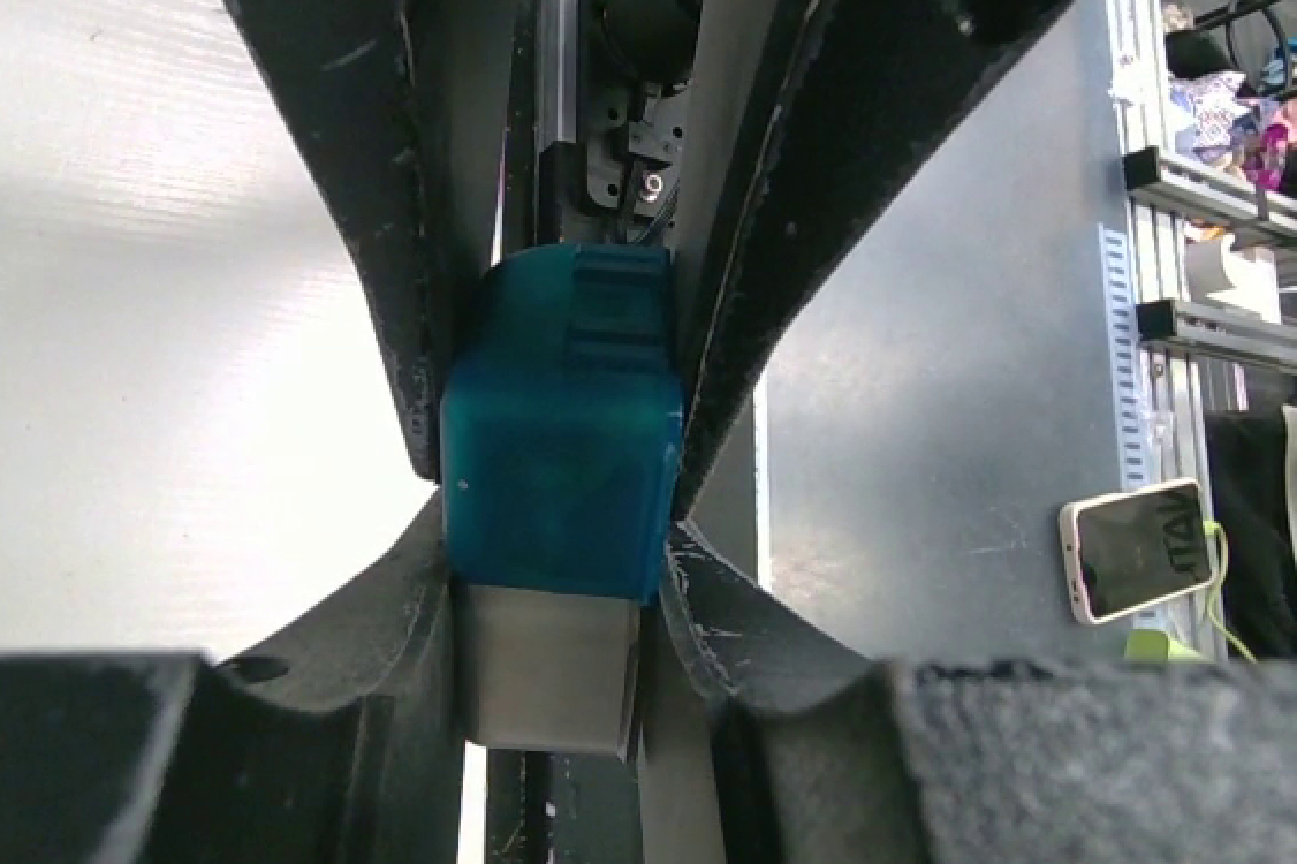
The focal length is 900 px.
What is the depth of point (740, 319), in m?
0.08
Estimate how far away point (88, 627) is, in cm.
31.8
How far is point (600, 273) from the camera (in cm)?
11.0
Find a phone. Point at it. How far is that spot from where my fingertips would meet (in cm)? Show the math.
Where the fingertips would meet: at (557, 496), depth: about 14.9 cm
Phone: at (1136, 549), depth: about 61.7 cm
Forward = object depth - fingertip depth = 61.7 - 14.9 = 46.8 cm
Right of the fingertips: about 39.5 cm
Down from the fingertips: about 9.3 cm
Distance = sqrt(forward^2 + right^2 + down^2) = sqrt(46.8^2 + 39.5^2 + 9.3^2) = 61.9 cm
